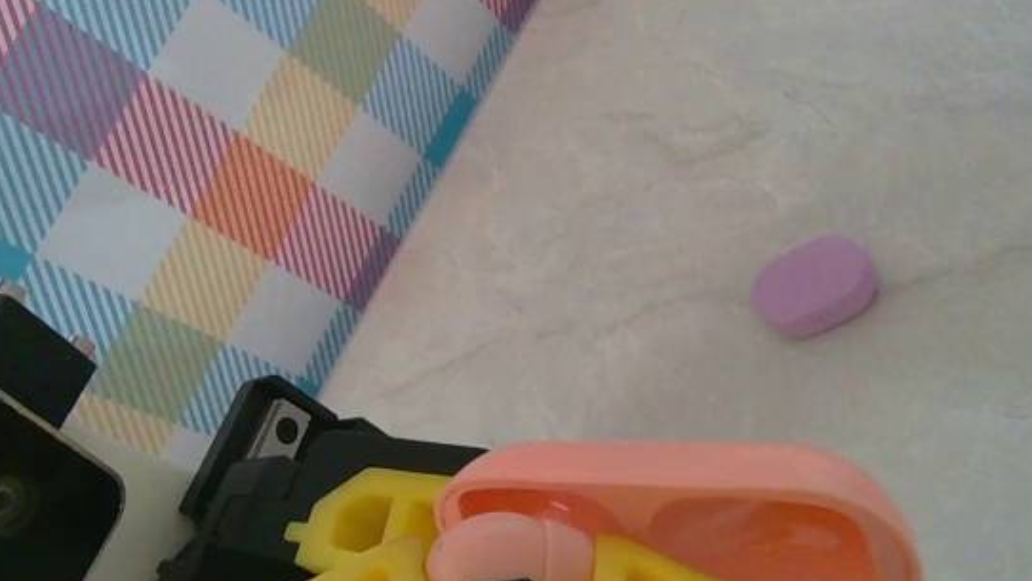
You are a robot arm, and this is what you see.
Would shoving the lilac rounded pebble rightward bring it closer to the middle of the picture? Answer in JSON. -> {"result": "no"}
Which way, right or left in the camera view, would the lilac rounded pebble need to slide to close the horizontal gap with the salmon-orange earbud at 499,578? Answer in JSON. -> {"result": "left"}
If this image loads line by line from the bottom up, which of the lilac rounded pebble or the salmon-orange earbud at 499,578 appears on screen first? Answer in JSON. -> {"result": "the salmon-orange earbud"}
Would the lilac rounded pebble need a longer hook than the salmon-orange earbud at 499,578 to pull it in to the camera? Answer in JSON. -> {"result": "yes"}
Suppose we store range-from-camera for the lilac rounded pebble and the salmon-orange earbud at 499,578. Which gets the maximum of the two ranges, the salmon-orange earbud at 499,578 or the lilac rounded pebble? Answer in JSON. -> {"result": "the lilac rounded pebble"}
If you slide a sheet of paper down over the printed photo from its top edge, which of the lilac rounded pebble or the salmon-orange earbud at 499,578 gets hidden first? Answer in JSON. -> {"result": "the lilac rounded pebble"}
